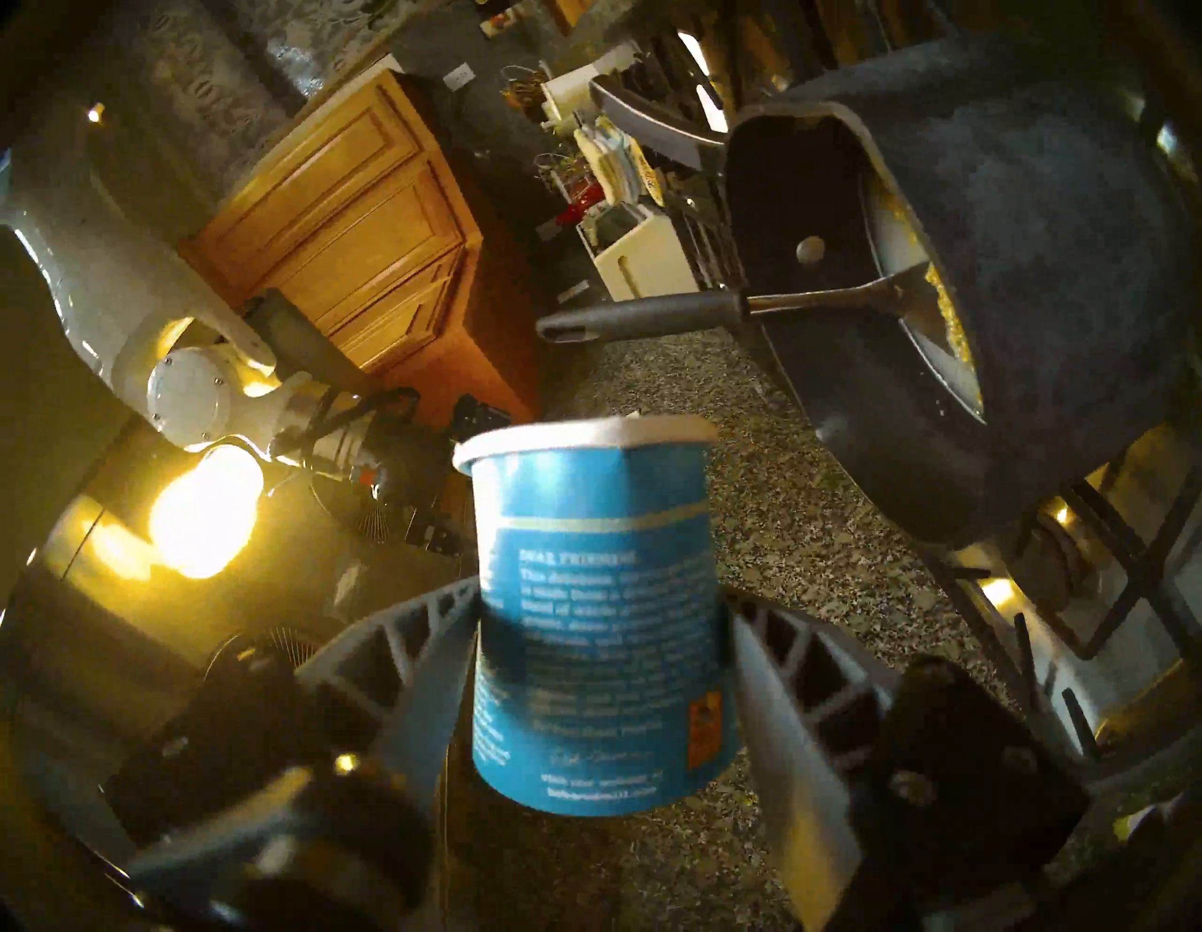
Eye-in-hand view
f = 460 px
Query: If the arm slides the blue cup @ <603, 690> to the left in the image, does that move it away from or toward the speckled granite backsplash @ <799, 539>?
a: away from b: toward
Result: a
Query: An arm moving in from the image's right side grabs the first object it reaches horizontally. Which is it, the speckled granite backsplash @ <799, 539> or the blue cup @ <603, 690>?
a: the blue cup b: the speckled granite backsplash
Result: b
